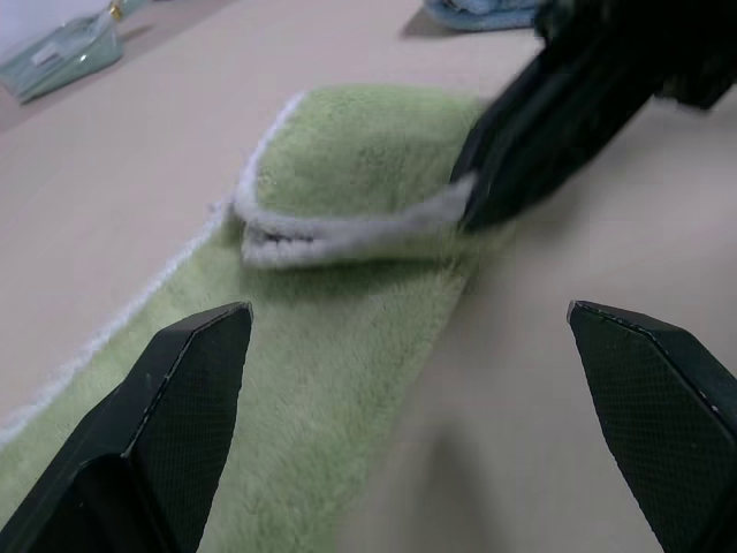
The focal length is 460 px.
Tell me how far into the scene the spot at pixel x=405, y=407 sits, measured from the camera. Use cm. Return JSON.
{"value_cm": 14}
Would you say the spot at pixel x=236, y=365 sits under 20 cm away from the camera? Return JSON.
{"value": true}
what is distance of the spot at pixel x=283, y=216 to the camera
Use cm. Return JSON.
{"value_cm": 19}
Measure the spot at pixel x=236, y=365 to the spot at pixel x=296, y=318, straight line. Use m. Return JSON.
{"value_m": 0.07}
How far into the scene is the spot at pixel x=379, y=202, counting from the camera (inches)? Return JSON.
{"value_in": 7}
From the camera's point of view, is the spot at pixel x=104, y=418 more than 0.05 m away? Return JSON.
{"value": true}
